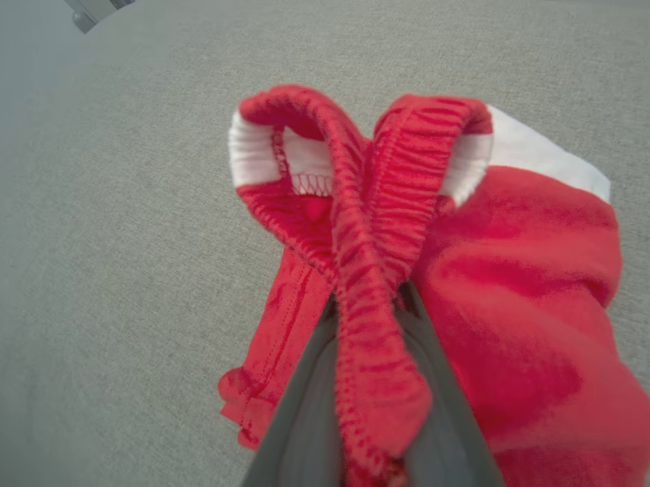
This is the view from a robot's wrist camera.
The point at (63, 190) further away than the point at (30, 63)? No
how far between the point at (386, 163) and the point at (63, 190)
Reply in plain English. Taking depth into account, the point at (386, 163) and the point at (63, 190) are 33.7 centimetres apart.
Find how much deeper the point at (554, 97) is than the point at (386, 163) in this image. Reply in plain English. The range offset of the point at (554, 97) beyond the point at (386, 163) is 10.3 centimetres.
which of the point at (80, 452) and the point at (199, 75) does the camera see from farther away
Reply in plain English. Checking the point at (80, 452) against the point at (199, 75), the farther from the camera turns out to be the point at (199, 75).
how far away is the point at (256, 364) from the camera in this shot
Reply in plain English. From the viewpoint of this photo, the point at (256, 364) is 17.5 centimetres away.
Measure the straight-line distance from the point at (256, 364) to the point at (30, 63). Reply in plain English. The segment joining the point at (256, 364) and the point at (30, 63) has a length of 110.5 centimetres.
